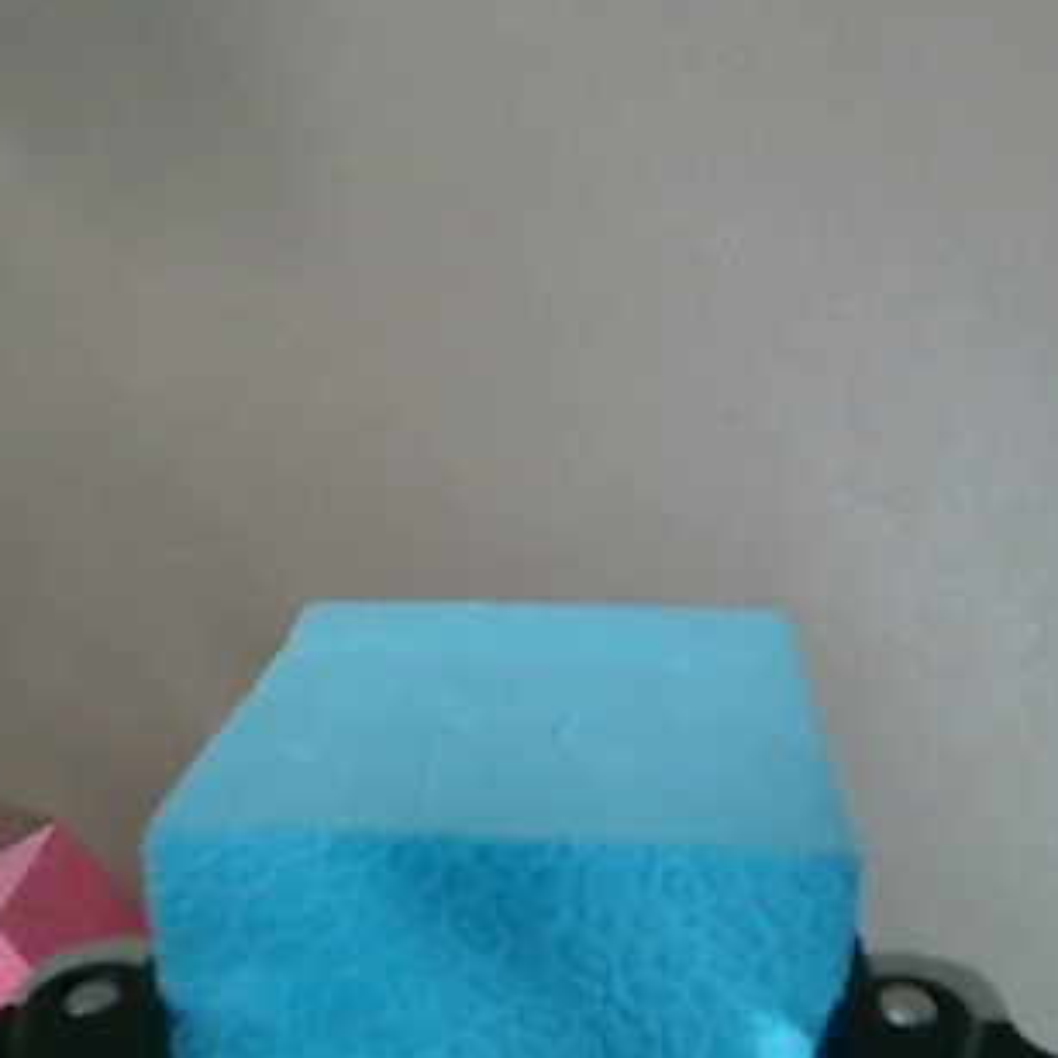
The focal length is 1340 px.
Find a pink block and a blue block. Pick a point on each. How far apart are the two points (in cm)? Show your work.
Pink block: pixel (29, 904), depth ≈ 43.8 cm
Blue block: pixel (504, 883), depth ≈ 10.4 cm
Gap in the image plane ≈ 22.3 cm
Depth gap = 43.8 - 10.4 = 33.4 cm
Straight-line distance = sqrt(gap in the image plane^2 + depth gap^2) = sqrt(22.3^2 + 33.4^2) = 40.2 cm
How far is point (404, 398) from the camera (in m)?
0.439
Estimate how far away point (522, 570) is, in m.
0.457
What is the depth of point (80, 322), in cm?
42.4
